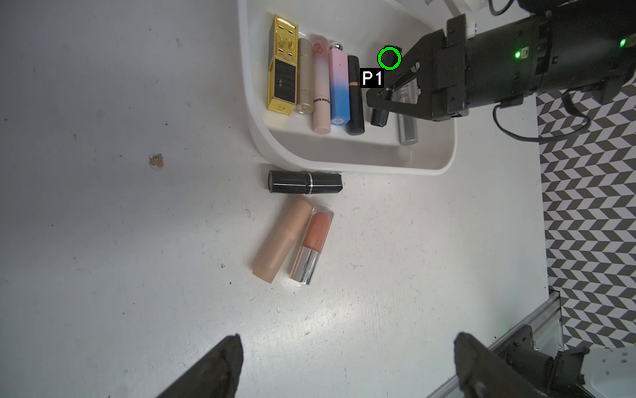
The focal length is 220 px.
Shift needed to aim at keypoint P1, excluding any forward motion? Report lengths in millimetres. 59 mm to the right; 121 mm up.
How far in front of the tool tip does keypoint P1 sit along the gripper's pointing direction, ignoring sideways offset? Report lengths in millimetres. Roughly 235 mm.
